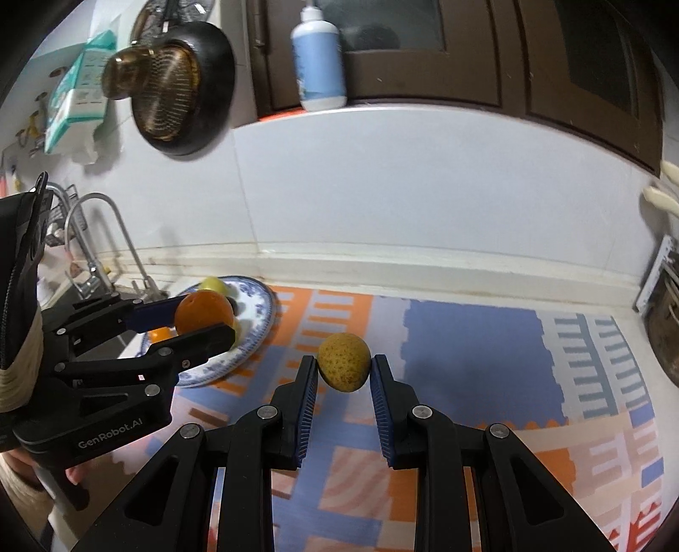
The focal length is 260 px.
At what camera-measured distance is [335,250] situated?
0.38 m

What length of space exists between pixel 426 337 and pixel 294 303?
0.18 metres

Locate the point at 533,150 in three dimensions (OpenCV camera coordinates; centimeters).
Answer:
(22.9, -17.1, 21.8)

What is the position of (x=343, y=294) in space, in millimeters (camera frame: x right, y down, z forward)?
(0, 3, 366)

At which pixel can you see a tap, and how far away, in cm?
[126, 232], 32.9 cm

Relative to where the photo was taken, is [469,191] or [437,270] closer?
[469,191]

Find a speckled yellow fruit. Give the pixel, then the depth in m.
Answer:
(345,361), 0.111 m

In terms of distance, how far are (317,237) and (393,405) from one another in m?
0.32

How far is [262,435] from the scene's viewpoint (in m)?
0.06

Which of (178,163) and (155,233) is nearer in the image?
(178,163)

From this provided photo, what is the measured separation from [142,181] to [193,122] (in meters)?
0.22

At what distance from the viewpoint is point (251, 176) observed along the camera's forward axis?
0.33 m

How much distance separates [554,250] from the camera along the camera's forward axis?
285mm

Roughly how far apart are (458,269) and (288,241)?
0.25 meters

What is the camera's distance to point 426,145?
258 millimetres

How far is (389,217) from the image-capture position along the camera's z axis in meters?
0.33

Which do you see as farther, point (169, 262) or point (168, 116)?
point (169, 262)

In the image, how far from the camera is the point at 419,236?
0.34 meters

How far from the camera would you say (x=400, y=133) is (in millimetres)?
256
